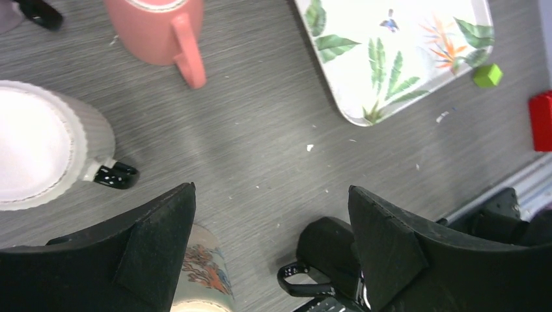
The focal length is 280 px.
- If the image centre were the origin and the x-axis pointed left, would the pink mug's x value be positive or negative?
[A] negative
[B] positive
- B
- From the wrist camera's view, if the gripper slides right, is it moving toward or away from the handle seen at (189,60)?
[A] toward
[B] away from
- B
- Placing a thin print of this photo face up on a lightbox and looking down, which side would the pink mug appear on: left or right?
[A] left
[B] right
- A
